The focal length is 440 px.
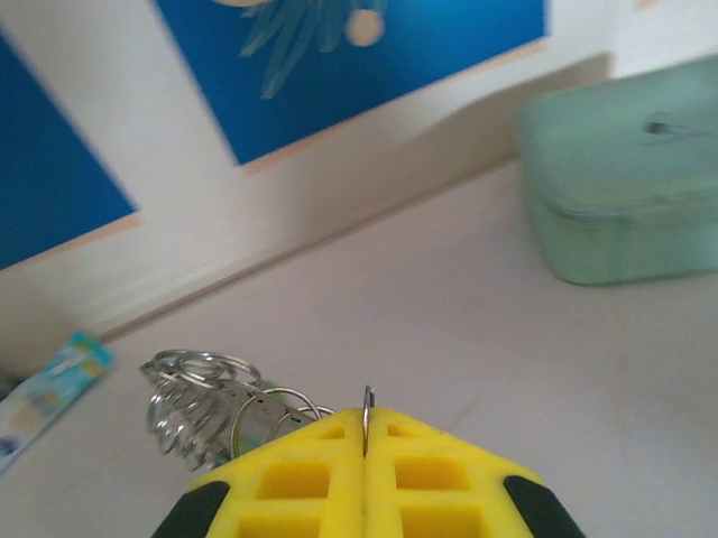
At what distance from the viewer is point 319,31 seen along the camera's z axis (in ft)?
1.503

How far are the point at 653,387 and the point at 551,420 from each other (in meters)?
0.082

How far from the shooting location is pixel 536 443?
328 mm

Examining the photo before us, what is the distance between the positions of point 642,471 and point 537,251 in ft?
0.751

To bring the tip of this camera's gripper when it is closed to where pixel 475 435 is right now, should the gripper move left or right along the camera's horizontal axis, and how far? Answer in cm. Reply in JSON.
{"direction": "right", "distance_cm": 8.9}

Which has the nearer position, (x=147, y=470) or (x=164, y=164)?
(x=147, y=470)

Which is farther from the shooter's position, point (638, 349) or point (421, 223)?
point (421, 223)

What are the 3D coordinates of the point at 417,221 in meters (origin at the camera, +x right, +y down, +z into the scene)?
(0.073, -0.059, 0.558)

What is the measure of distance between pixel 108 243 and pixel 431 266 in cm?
37.6

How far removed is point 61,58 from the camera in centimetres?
39.8

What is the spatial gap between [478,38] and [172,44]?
0.341m

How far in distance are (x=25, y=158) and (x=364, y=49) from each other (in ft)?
1.201

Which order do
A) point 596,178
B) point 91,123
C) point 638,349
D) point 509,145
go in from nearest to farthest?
1. point 638,349
2. point 596,178
3. point 91,123
4. point 509,145

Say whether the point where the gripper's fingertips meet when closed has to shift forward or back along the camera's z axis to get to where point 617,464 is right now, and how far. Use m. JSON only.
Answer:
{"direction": "forward", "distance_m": 0.209}

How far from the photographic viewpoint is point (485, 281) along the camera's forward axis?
455mm

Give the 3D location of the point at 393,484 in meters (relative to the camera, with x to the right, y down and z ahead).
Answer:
(0.005, 0.032, 0.064)

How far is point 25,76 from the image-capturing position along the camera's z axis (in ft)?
1.302

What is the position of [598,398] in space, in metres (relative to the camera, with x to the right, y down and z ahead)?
(0.185, 0.101, 0.339)

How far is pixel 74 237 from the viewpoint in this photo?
0.497 meters

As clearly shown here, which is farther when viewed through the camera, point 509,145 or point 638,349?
point 509,145

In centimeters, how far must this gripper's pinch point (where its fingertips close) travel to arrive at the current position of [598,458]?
29.1

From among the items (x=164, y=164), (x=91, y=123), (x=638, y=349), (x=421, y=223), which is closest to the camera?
(x=638, y=349)

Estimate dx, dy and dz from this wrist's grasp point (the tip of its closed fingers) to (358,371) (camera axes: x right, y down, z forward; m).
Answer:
(-0.003, 0.063, 0.326)

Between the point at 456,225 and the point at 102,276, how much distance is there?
1.426 feet

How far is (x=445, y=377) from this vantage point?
1.275ft

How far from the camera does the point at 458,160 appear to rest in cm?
61.3

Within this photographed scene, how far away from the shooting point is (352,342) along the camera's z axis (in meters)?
0.446
